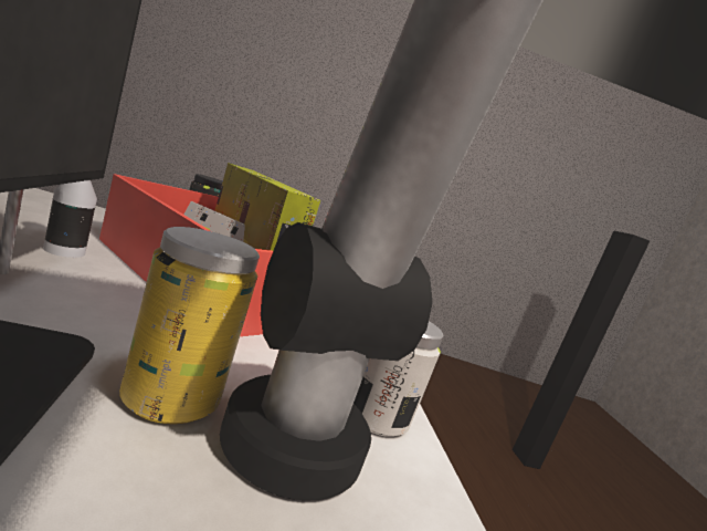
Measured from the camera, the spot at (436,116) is 0.250 m away.
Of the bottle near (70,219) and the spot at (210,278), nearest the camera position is the spot at (210,278).
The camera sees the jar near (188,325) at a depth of 0.311 m.
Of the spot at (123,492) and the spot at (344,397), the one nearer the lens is the spot at (123,492).
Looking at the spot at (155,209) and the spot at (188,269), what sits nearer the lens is the spot at (188,269).
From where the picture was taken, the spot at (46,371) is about 0.332 m away.
